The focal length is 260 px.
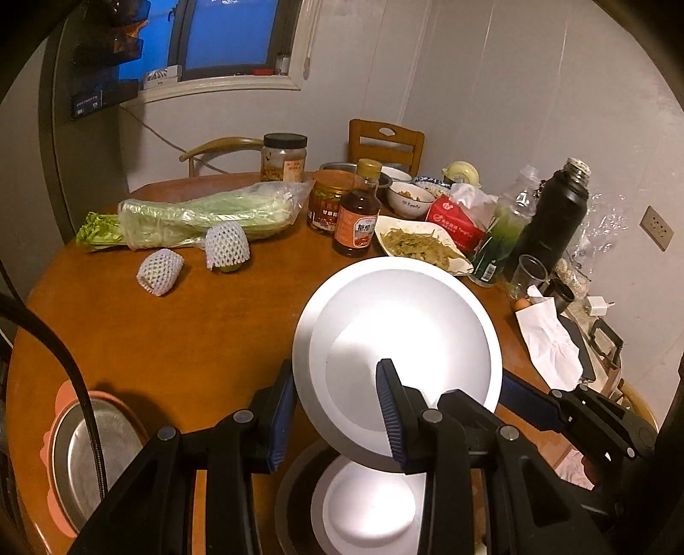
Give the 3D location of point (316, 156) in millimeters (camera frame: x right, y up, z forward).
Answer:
(-125, 775, 1278)

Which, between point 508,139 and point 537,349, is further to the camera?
point 508,139

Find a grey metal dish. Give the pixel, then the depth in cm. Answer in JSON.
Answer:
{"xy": [295, 482], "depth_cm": 14.6}

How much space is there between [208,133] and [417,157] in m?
1.065

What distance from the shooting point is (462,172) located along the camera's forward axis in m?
0.675

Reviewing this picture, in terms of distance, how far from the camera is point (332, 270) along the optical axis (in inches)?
15.10

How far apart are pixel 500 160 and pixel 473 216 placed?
58.6 centimetres

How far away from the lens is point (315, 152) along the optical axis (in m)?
1.258

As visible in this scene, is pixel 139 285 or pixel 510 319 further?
pixel 510 319

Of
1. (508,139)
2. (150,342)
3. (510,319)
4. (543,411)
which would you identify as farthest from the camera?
(508,139)

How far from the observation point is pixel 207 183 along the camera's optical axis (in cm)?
55.0

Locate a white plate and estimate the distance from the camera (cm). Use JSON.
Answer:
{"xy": [397, 324], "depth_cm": 15.5}

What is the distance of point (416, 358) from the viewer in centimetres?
15.2

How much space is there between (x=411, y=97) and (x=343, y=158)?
21.46 inches

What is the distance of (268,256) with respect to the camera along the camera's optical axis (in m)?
0.382

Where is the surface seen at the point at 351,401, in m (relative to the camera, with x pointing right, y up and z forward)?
(0.006, -0.054, 0.130)

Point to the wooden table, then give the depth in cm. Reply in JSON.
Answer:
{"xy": [192, 333], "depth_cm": 26.3}

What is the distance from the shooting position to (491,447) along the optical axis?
63 millimetres

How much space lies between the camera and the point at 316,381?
0.111 metres

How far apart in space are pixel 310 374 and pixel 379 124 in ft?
4.293

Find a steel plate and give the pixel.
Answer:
(86, 448)
